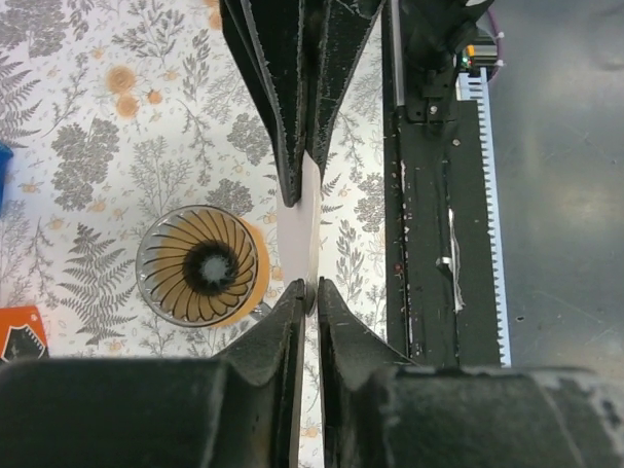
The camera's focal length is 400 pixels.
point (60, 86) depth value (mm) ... 553
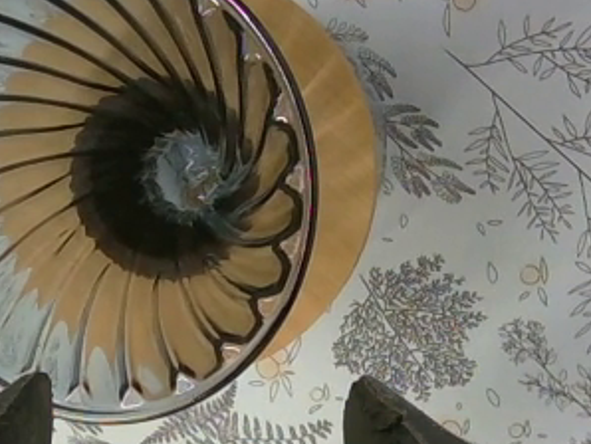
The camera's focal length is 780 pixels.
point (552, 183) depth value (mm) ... 308
